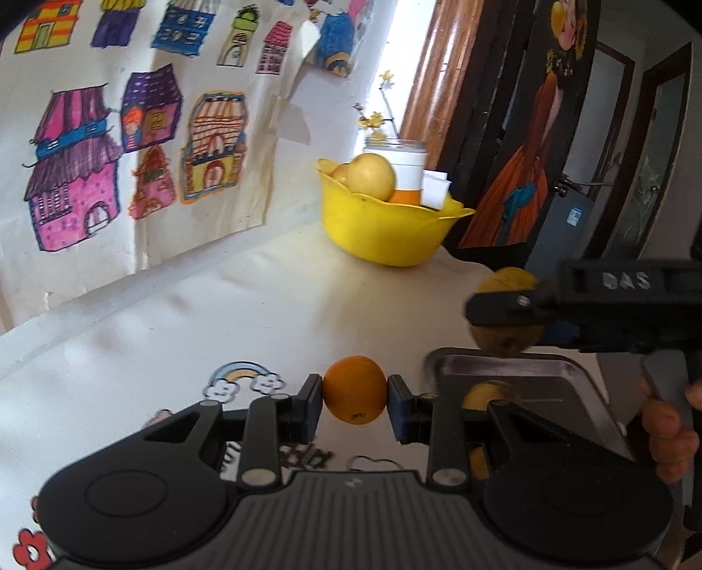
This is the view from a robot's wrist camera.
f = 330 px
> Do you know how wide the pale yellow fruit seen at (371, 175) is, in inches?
2.2 inches
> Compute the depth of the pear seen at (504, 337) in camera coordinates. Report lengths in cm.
16.8 centimeters
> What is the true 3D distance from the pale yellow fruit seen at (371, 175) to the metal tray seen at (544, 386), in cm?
28.2 centimeters
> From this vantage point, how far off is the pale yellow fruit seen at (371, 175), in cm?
32.2 centimeters
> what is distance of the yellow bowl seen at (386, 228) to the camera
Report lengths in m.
0.360 meters
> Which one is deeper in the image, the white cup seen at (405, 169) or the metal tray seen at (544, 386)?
the white cup
